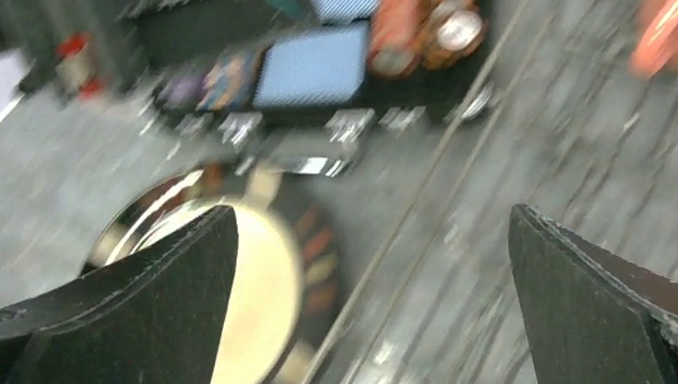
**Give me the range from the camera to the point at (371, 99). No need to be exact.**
42 centimeters

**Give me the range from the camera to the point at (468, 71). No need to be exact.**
40 centimeters

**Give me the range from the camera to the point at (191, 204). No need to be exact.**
45 centimeters

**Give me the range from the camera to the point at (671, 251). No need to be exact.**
33 centimeters

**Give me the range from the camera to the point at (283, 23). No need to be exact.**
20 centimeters

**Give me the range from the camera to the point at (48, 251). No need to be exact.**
51 centimeters

